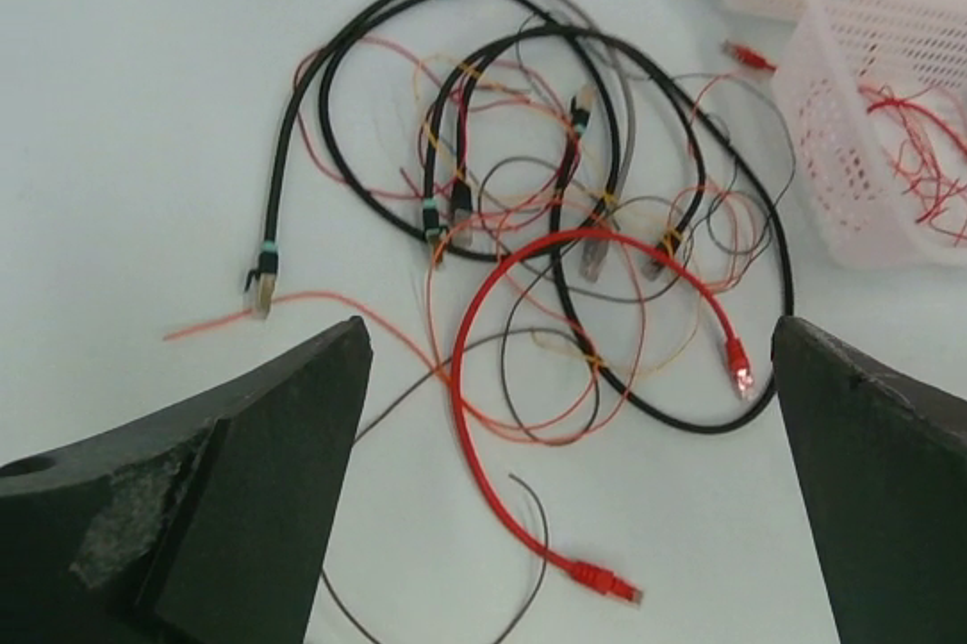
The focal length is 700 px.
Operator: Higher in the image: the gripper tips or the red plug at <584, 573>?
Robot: the gripper tips
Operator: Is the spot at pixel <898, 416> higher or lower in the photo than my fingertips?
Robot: lower
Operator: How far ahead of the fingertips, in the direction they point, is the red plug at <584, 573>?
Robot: around 2.9 centimeters
